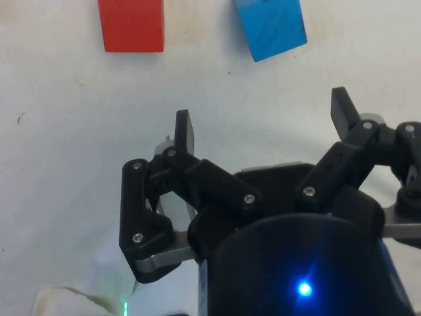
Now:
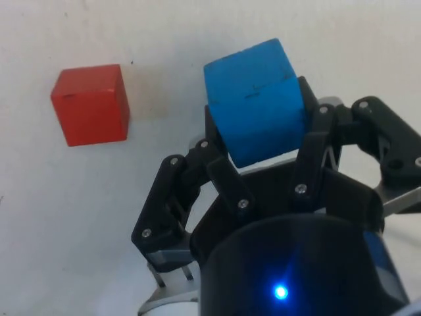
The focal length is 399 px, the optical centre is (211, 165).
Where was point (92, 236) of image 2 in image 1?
[106, 168]
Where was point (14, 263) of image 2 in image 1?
[22, 190]
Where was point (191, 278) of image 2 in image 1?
hidden
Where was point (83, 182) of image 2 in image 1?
[106, 106]
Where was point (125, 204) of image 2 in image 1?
[145, 136]
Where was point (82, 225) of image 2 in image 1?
[98, 155]
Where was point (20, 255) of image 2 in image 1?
[30, 182]
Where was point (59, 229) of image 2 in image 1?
[74, 157]
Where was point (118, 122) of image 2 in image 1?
[158, 30]
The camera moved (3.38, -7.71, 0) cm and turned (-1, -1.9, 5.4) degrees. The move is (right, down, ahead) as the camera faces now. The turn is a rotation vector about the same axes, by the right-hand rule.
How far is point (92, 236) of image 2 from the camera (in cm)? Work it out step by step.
Same point in image 1: (106, 168)
Lens distortion: small
Corrected for the turn = (106, 168) rotated by (1, 1.9, -5.4) degrees = (120, 170)
Parallax in y = 170 - 236 = -66 px
Pixels from centre = 170 - 165 = 5 px
Depth = (focal length · move down - pixels from centre · move ahead) / parallax = (399 · (-7.71) - 5 · 0) / (-66) = (-3076.29 - 0) / (-66) = -3076.29 / (-66) = 46.6 cm
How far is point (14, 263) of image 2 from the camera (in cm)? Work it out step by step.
Same point in image 1: (22, 190)
Lens distortion: small
Corrected for the turn = (22, 190) rotated by (1, 1.9, -5.4) degrees = (41, 199)
Parallax in y = 199 - 263 = -64 px
Pixels from centre = 199 - 165 = 34 px
Depth = (focal length · move down - pixels from centre · move ahead) / parallax = (399 · (-7.71) - 34 · 0) / (-64) = (-3076.29 - 0) / (-64) = -3076.29 / (-64) = 48.1 cm
